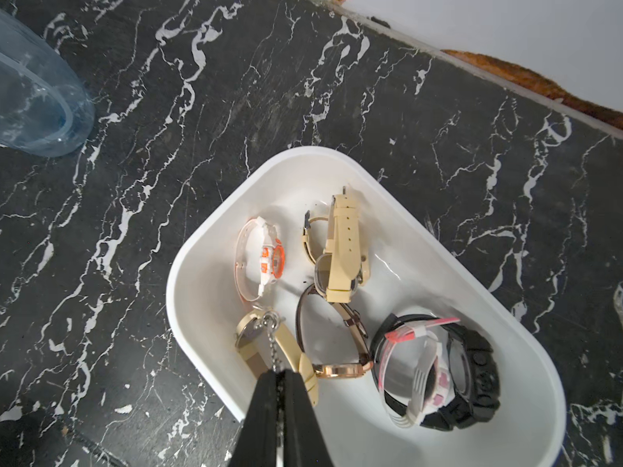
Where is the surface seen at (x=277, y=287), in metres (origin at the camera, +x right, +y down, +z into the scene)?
(-0.032, 0.045, 0.232)

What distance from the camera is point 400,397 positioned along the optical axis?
22.7 centimetres

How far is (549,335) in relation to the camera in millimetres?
250

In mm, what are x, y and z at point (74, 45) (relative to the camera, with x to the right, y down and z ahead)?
(-250, -185, 251)

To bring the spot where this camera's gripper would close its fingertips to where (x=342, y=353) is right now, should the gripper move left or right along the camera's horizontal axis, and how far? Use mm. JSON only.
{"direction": "right", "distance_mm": 35}

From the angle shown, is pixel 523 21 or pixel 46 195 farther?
pixel 523 21

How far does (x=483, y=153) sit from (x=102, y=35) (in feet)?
1.32

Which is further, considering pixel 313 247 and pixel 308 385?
pixel 313 247

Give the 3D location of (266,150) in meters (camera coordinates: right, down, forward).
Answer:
(-0.045, -0.075, 0.253)

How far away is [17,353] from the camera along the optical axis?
0.20 meters

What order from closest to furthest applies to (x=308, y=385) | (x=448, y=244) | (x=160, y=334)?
(x=308, y=385)
(x=160, y=334)
(x=448, y=244)

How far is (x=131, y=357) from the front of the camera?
0.700ft

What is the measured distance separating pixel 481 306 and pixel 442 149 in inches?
5.76

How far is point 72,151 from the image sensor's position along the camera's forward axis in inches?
9.25

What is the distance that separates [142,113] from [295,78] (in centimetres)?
15.8

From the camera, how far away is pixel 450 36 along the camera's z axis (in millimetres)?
302

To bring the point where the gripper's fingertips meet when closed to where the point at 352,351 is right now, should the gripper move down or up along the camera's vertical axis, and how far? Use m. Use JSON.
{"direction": "down", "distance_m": 0.043}

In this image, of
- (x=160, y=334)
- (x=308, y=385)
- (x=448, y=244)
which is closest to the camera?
(x=308, y=385)

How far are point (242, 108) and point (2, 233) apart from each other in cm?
25.4

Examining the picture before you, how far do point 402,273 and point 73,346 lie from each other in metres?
0.30

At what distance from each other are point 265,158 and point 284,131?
32 mm

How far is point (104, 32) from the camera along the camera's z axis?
10.10 inches

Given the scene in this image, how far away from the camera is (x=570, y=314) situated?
0.25 m

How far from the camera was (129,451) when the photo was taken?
20.3 centimetres

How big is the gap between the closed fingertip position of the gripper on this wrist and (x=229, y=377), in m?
0.10

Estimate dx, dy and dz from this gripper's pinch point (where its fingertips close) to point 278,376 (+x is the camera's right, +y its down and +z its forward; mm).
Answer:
(-2, -6, -6)

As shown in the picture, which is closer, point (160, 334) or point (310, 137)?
point (160, 334)
